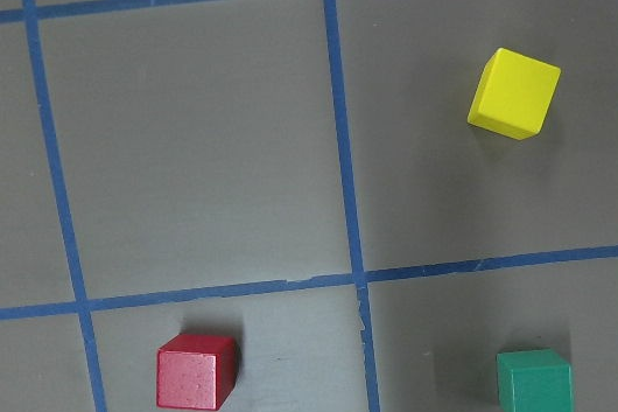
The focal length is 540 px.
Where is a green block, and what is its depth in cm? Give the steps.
Position in the image: (534, 378)
Opposite edges: (500, 390), (572, 385)
Size in the image = sqrt((572 - 500)**2 + (390 - 385)**2) = 72 px
Physical size ~ 5.9 cm
Depth = focal length * physical size / size in the image = 540 * 5.9 / 72 = 44.2 cm
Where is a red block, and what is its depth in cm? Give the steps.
Position in the image: (198, 365)
Opposite edges: (158, 369), (234, 374)
Size in the image = sqrt((234 - 158)**2 + (374 - 369)**2) = 76 px
Physical size ~ 6.3 cm
Depth = focal length * physical size / size in the image = 540 * 6.3 / 76 = 44.8 cm
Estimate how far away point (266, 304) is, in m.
0.47
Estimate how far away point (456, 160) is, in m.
0.45
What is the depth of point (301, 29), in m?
0.43
